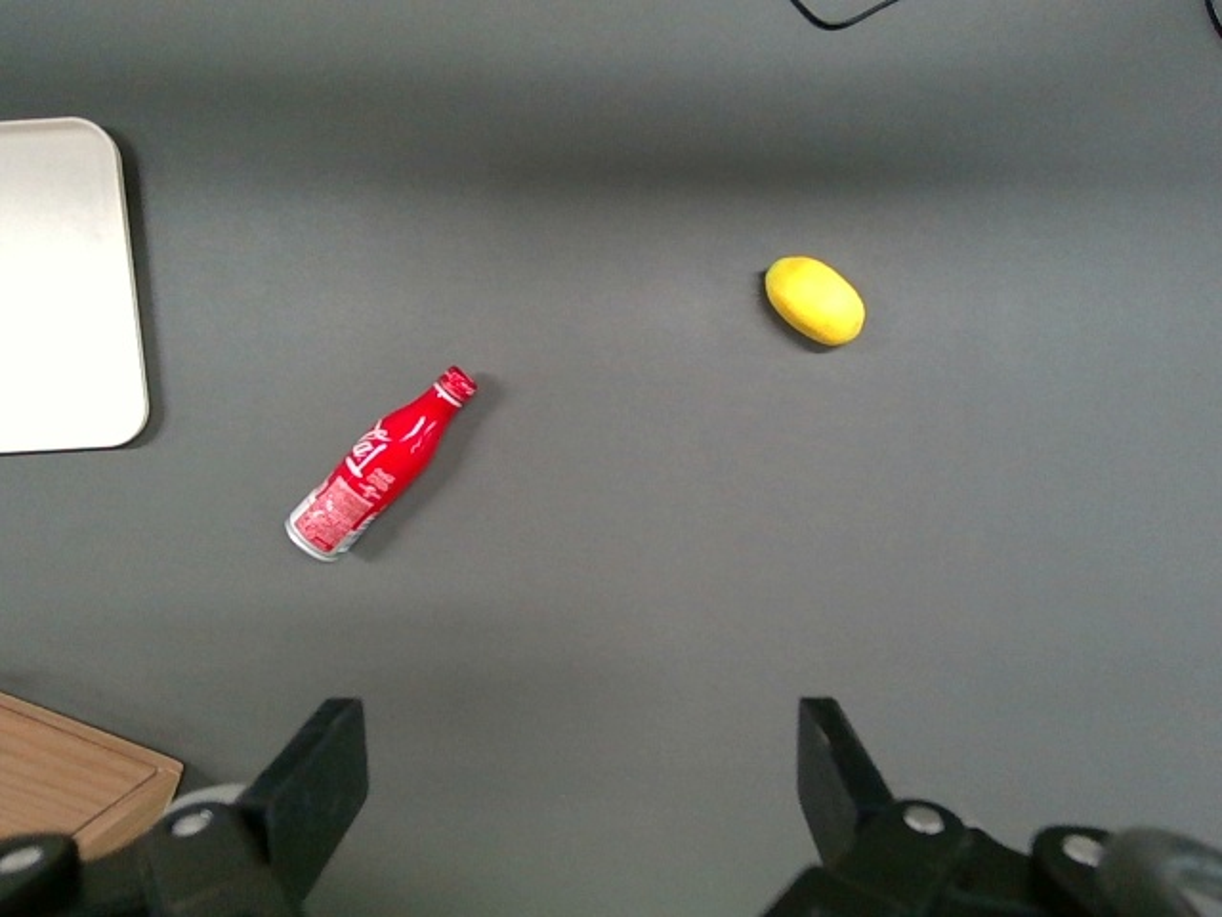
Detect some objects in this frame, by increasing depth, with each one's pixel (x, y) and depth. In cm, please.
1. yellow lemon: [804, 291]; 53.5 cm
2. red bottle: [401, 444]; 54.2 cm

